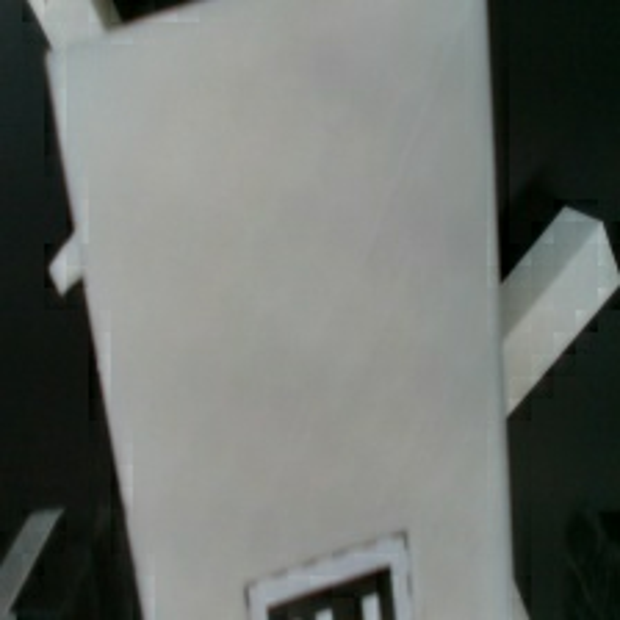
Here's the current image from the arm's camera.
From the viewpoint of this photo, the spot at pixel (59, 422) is 236mm away.
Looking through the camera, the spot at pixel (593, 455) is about 251mm away.
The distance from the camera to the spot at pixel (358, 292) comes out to 61mm.
